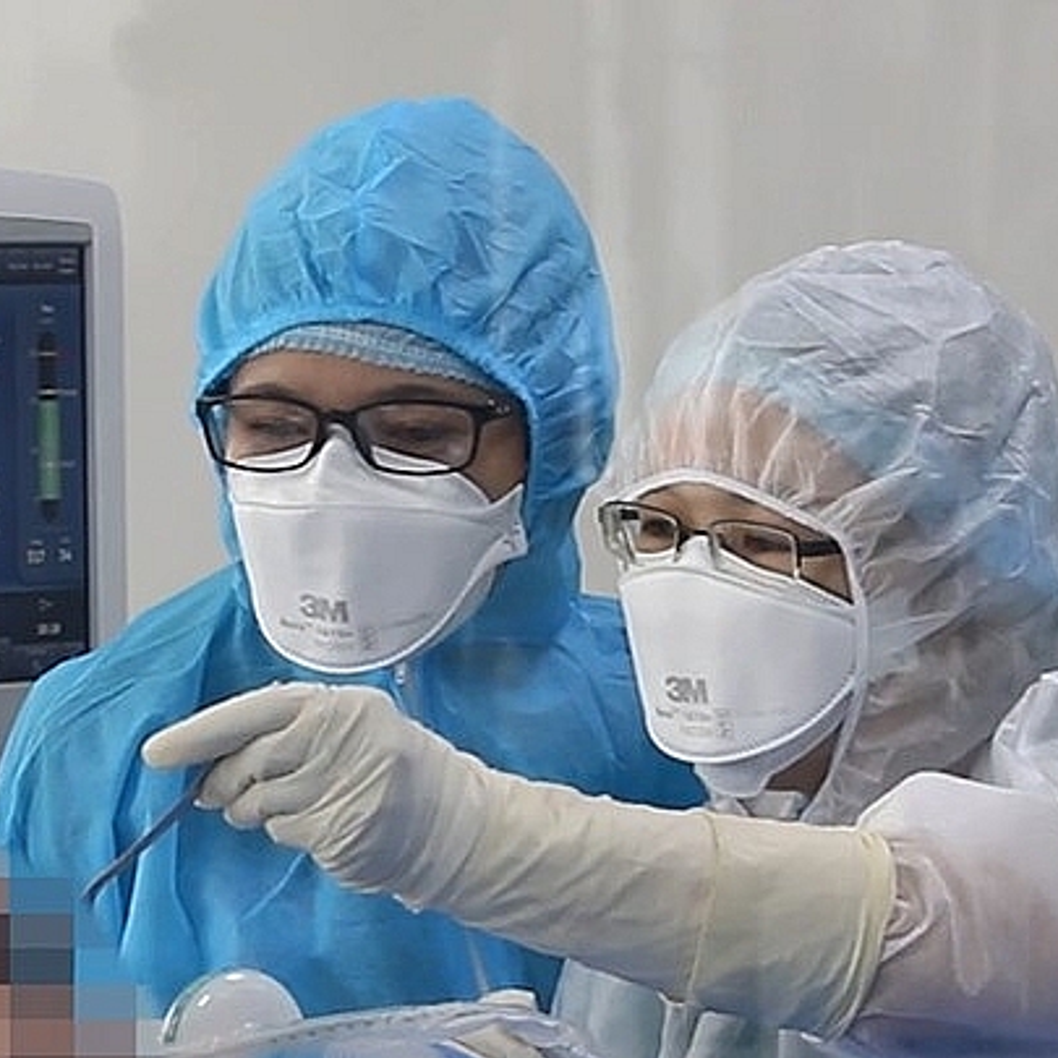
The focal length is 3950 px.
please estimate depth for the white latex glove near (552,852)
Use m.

1.485 m

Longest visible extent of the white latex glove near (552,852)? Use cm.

28.6 cm

